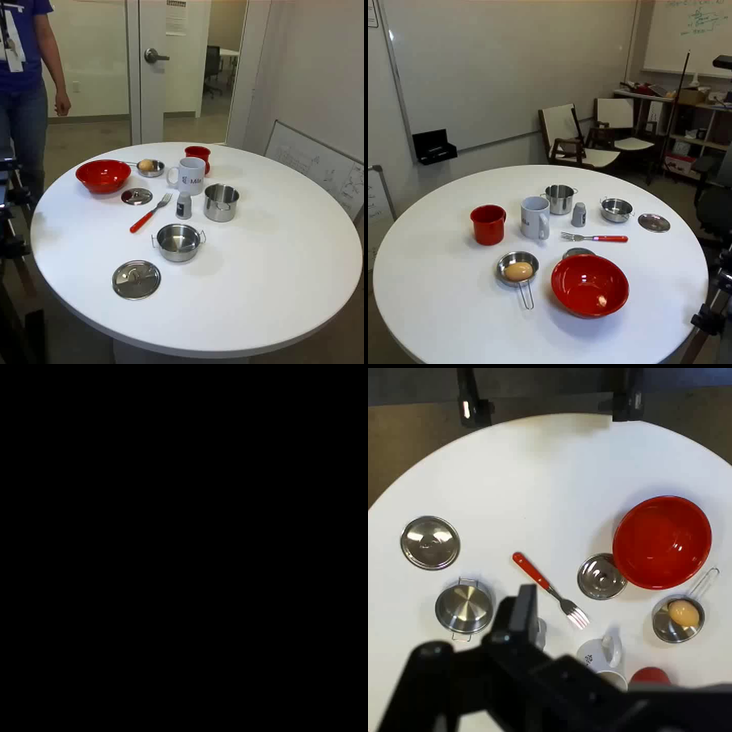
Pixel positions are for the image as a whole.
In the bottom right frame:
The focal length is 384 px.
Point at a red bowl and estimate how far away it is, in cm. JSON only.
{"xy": [661, 543], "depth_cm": 68.0}
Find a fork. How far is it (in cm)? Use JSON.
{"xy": [546, 585], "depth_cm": 69.7}
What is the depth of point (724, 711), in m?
0.09
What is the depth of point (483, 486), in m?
0.64
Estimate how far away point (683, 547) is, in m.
0.67
